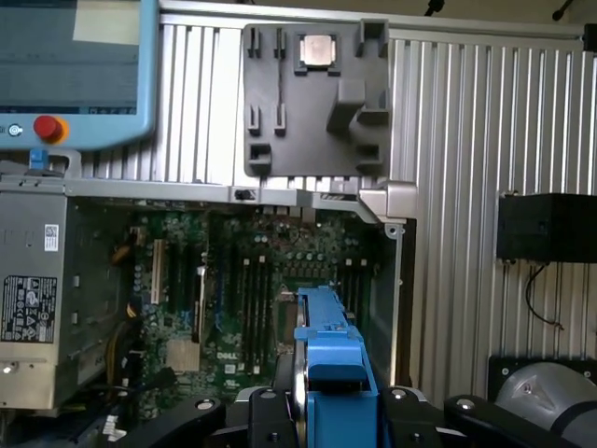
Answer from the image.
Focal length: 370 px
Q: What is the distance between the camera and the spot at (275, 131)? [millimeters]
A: 507 millimeters
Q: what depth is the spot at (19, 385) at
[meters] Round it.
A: 0.35 meters
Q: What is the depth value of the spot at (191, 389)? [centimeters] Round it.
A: 50 centimeters
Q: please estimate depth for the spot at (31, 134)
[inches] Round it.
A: 19 inches
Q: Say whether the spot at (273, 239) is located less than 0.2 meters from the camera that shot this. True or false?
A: False
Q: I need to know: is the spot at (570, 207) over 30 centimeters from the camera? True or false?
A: True
